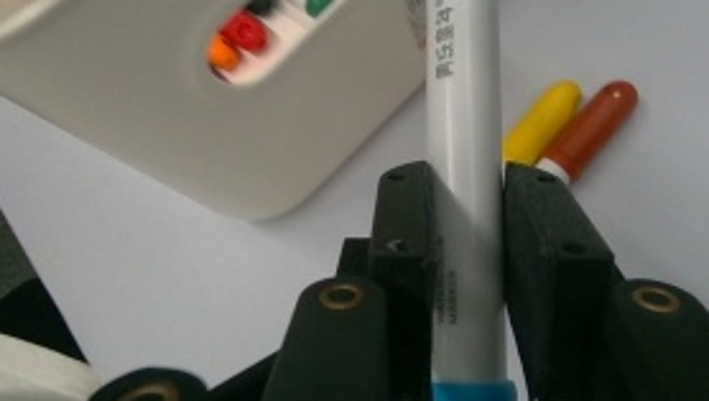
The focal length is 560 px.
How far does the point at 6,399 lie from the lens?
36.5 cm

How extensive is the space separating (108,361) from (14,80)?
0.163 metres

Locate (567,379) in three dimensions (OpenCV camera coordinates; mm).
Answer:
(28, 24, 72)

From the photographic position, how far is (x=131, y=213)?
29.0 centimetres

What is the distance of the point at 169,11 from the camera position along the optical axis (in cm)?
14.2

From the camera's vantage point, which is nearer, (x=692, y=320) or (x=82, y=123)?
(x=692, y=320)

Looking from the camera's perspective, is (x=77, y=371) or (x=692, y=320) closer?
(x=692, y=320)

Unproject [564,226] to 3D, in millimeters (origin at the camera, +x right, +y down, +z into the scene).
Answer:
(29, 4, 75)

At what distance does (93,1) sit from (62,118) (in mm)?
41

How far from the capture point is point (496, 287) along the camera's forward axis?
0.290 ft

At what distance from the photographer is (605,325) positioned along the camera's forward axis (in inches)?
2.61

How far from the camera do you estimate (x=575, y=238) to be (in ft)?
0.233

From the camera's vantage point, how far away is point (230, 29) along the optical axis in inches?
11.24

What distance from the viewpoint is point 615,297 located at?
6.5cm

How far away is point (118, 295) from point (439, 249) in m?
0.225

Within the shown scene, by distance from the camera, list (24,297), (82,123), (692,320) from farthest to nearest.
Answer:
(24,297) > (82,123) > (692,320)

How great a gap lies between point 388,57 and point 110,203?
16.9 centimetres

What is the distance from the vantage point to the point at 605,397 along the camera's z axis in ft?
0.220

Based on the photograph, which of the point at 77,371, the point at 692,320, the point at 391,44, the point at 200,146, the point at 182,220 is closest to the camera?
the point at 692,320

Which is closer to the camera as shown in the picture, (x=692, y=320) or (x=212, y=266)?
(x=692, y=320)

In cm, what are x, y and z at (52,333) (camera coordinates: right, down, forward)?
(-19.6, 8.6, 38.9)

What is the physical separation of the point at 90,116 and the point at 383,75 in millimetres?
110
